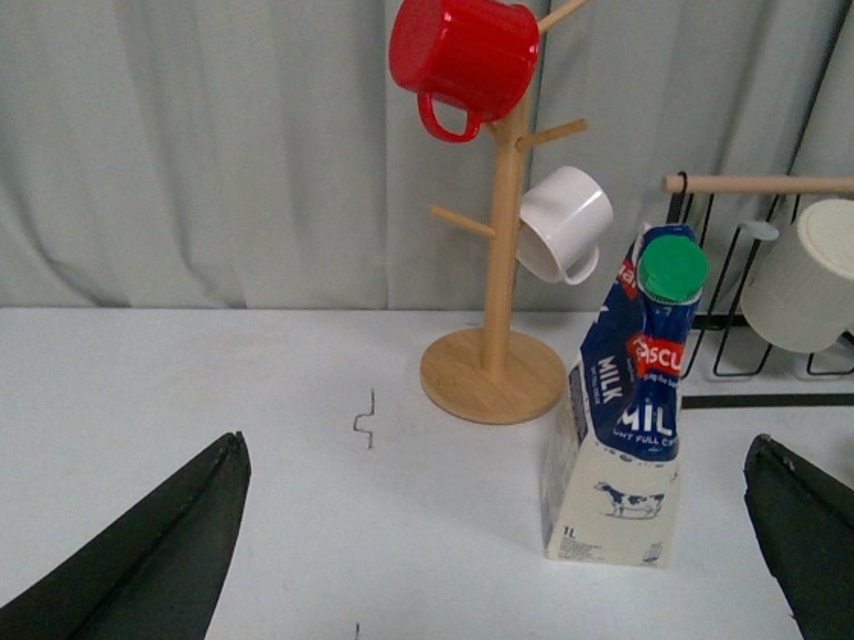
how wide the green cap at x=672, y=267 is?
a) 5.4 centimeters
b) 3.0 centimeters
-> b)
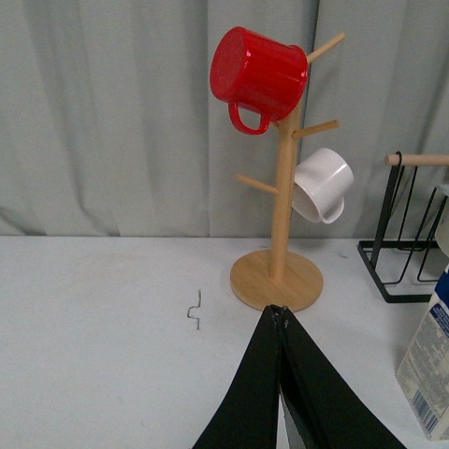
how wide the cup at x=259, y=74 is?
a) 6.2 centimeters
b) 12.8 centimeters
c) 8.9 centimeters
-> c)
